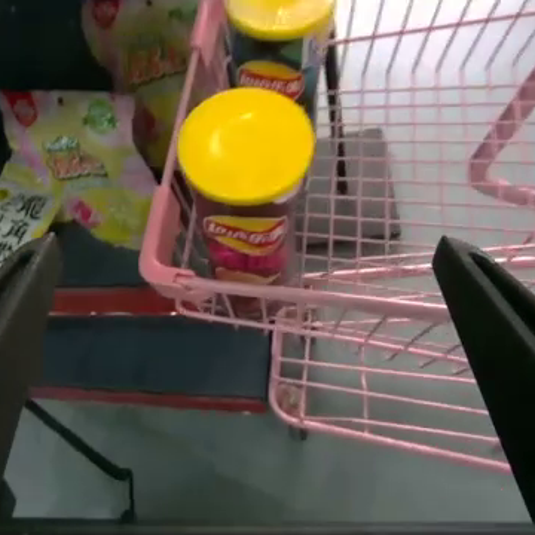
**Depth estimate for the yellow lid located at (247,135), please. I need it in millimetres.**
245

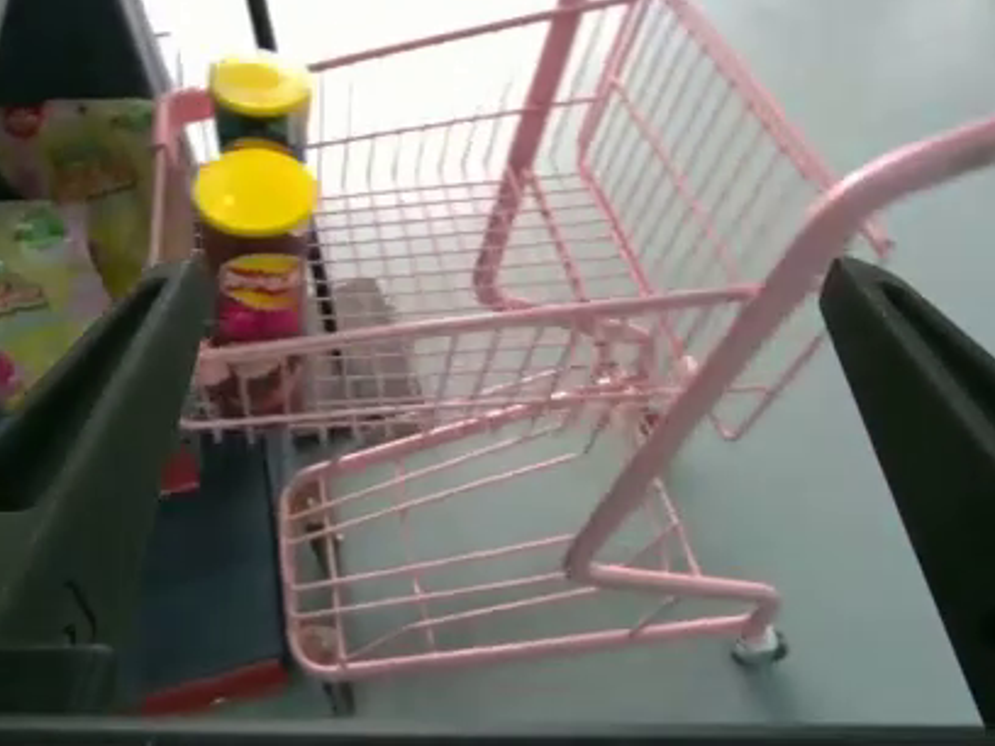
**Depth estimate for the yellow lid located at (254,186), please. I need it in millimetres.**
447

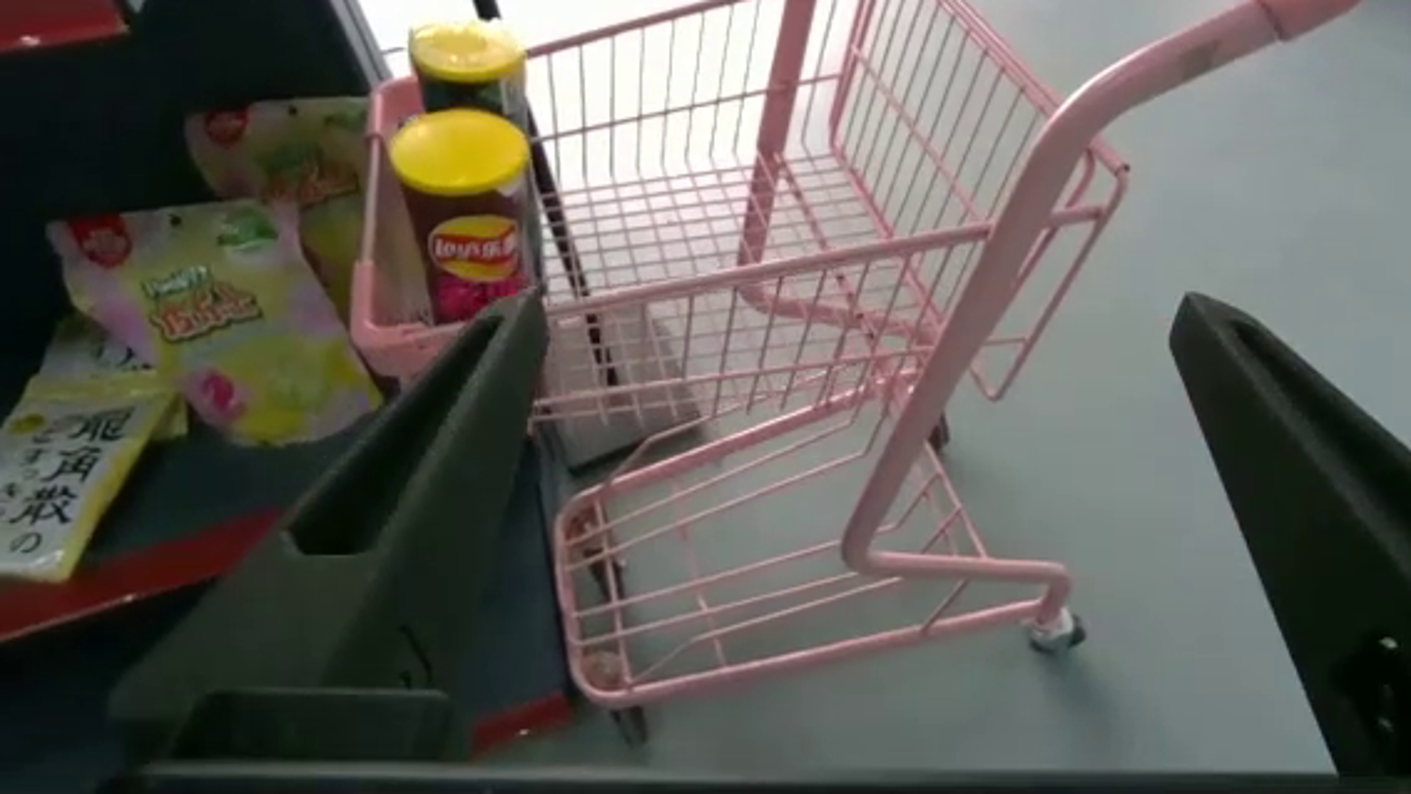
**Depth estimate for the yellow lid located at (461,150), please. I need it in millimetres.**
427

